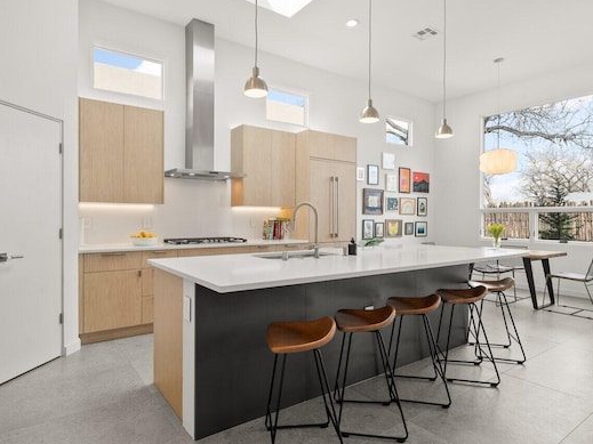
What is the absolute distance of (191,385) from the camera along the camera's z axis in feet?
6.69

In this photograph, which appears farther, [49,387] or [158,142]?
[158,142]

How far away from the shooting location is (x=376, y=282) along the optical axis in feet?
9.49

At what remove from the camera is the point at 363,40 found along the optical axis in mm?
5193

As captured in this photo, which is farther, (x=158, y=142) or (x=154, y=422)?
(x=158, y=142)

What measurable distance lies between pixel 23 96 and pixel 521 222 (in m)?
7.30

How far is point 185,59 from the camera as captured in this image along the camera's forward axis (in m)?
4.69

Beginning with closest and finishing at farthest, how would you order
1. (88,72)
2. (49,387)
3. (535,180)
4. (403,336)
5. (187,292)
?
(187,292)
(49,387)
(403,336)
(88,72)
(535,180)

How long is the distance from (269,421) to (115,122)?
325cm

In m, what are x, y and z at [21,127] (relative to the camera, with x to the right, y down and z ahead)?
(-2.12, -0.73, 2.77)

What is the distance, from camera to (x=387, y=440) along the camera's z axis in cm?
208

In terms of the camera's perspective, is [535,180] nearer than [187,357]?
No

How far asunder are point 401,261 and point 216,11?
3612 mm

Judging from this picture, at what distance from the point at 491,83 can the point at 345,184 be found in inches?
138

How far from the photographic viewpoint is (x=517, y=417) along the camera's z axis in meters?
2.38

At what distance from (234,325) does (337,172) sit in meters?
3.84

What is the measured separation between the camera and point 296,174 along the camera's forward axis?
5.46 m

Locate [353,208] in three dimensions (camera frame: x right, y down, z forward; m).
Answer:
(0.86, -0.21, 5.86)

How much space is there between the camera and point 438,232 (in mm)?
8020

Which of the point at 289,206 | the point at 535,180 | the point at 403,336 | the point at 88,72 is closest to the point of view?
the point at 403,336

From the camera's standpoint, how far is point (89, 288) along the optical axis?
3.49 m

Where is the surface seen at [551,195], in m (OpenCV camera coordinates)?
(4.16, -0.43, 6.47)

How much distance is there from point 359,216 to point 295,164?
1825 mm
